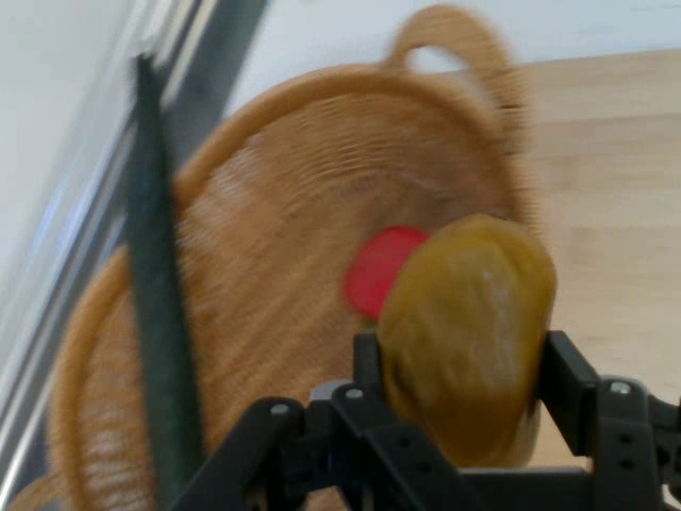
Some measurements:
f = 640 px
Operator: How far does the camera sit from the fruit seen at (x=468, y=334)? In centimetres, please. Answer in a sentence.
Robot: Seen from the camera, the fruit seen at (x=468, y=334) lies at a depth of 16.1cm.
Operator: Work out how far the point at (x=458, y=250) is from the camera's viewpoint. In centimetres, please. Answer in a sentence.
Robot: The point at (x=458, y=250) has a depth from the camera of 16.7cm.
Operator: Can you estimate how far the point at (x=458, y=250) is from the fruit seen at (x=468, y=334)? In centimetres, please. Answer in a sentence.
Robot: Measured in 3D, the distance from the fruit seen at (x=468, y=334) to the point at (x=458, y=250) is 2.2cm.
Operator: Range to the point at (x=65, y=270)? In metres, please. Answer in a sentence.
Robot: The z-distance from the camera to the point at (x=65, y=270) is 0.613m.
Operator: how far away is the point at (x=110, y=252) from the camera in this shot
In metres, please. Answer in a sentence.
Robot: From the viewpoint of this photo, the point at (x=110, y=252) is 0.630m away.
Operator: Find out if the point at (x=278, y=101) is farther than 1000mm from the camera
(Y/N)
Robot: N
